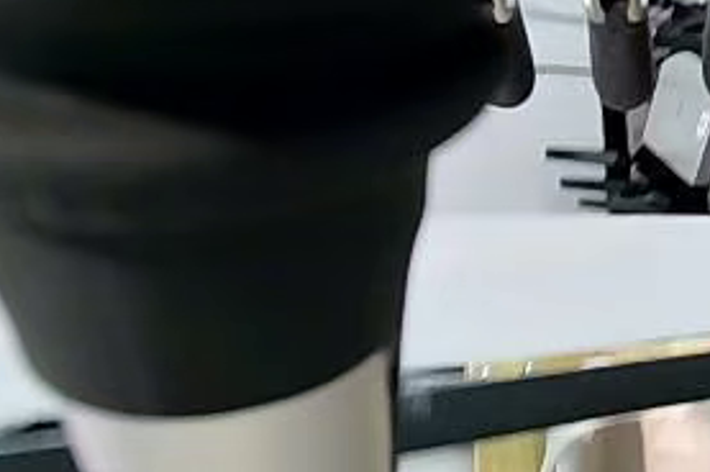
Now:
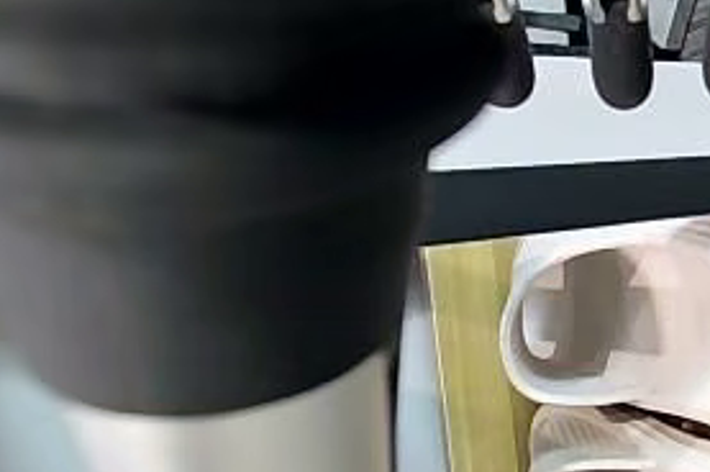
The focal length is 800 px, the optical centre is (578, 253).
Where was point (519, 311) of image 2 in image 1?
[553, 465]
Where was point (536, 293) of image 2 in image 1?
[569, 447]
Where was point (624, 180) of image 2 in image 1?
[642, 372]
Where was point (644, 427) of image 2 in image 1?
out of view
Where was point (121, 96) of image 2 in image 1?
on the gripper
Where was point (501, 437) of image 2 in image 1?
out of view
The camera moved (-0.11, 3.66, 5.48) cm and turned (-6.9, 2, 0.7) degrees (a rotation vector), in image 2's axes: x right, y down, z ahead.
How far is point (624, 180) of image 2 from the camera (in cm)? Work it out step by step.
Match in image 1: (642, 372)
Lens distortion: small
Without the rotation = (642, 372) rotated by (6.9, -2, -0.7) degrees = (614, 274)
Shift in y = 274 - 180 = 94 px
Pixels from centre = 274 - 253 = 21 px
Depth = (focal length × move down - pixels from centre × move ahead) / shift = (800 × 3.66 - 21 × 5.48) / 94 = (2928 - 115.08) / 94 = 2812.92 / 94 = 29.9 cm
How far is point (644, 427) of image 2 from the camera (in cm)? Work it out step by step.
Match in image 1: out of view, so can't triangulate
Estimated depth ≈ 40.1 cm
